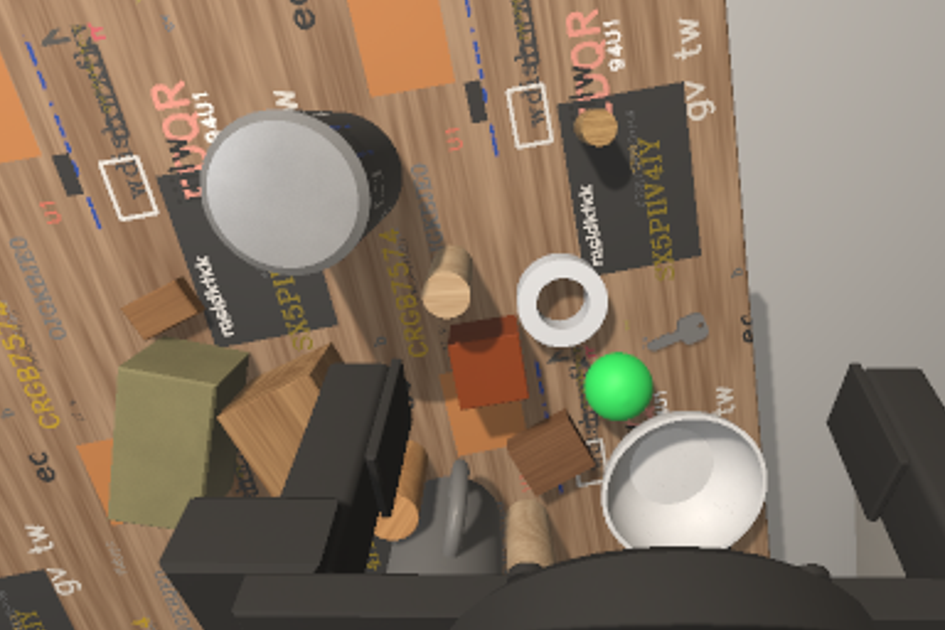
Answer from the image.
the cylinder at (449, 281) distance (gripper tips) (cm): 21
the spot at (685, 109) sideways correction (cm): 6 right
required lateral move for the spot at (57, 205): left
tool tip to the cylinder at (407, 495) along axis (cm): 13
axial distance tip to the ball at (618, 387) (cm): 19
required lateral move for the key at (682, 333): right
